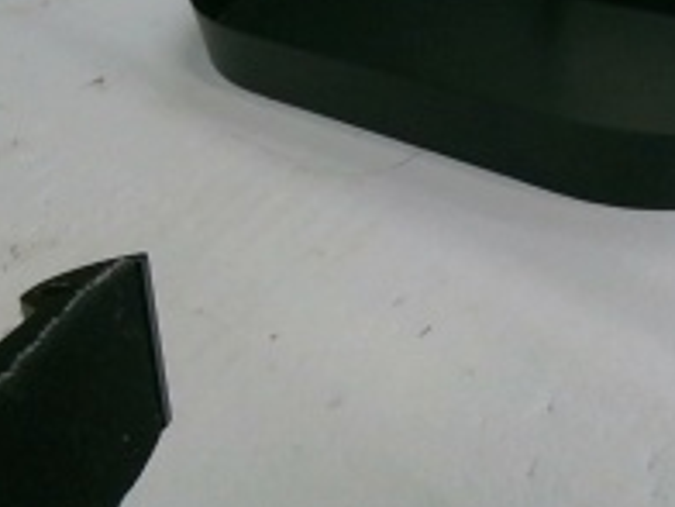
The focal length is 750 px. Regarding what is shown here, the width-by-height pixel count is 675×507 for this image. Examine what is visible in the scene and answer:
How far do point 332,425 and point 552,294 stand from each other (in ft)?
0.243

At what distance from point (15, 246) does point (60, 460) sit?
0.224 metres

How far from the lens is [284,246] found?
0.828ft

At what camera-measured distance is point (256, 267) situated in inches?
9.74

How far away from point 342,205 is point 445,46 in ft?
0.359

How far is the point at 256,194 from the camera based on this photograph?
0.276m

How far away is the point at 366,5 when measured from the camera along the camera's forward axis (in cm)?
37.1

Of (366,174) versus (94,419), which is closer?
(94,419)

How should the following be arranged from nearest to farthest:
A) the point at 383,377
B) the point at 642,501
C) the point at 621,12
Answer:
the point at 642,501 → the point at 383,377 → the point at 621,12

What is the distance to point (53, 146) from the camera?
32.6 cm

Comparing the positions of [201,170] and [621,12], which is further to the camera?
[621,12]

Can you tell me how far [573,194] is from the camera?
0.241 metres

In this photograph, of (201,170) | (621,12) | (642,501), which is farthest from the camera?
(621,12)

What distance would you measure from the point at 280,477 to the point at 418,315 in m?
0.061

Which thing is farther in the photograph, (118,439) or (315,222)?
(315,222)

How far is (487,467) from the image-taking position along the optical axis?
0.178 m

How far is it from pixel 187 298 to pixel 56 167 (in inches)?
4.20

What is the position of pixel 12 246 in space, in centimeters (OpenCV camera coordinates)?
(-11.3, -0.2, 28.0)

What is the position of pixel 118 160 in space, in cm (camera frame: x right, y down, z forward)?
(-8.5, -3.7, 30.9)

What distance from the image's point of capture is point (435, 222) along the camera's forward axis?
0.247 meters

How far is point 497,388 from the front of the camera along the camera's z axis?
194mm

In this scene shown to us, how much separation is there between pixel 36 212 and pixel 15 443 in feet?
0.794

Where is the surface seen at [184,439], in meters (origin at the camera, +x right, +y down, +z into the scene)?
(-0.039, 0.049, 0.203)
